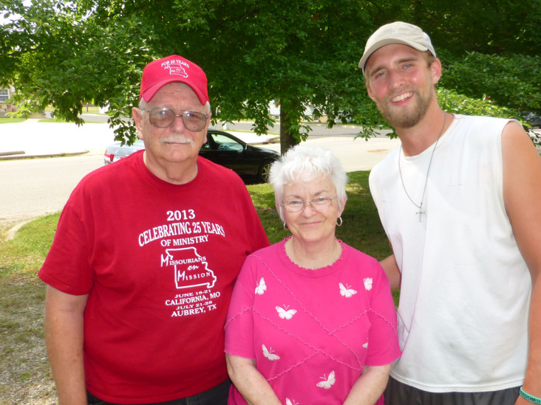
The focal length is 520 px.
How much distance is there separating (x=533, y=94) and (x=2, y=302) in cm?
724

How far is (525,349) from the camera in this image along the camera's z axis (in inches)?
77.2

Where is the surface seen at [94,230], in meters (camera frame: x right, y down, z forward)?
(-0.67, 0.11, 2.00)

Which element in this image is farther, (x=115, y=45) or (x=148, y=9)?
(x=148, y=9)

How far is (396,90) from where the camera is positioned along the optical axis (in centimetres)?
216

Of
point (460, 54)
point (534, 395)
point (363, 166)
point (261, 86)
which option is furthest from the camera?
point (363, 166)

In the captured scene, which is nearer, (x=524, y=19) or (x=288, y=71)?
(x=288, y=71)

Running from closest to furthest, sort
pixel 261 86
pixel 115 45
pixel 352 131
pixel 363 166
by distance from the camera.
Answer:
pixel 115 45 → pixel 261 86 → pixel 363 166 → pixel 352 131

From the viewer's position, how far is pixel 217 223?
7.19 feet

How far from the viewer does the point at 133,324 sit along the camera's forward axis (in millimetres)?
2036

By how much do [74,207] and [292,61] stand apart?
5.18 metres

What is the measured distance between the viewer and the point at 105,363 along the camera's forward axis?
209 cm

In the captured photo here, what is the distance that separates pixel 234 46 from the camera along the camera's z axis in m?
7.34

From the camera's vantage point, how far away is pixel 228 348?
2059 mm

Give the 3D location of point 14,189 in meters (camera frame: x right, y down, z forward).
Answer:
(-6.94, -0.33, 14.26)

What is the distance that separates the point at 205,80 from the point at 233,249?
755 millimetres

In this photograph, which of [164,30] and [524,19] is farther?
[524,19]

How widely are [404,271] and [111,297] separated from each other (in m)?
1.20

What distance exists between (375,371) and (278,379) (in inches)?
15.2

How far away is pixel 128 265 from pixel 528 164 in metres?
1.54

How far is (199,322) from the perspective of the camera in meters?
2.10

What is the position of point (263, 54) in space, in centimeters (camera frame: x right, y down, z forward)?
(-9, -189, 663)

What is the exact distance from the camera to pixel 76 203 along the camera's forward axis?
1984 mm
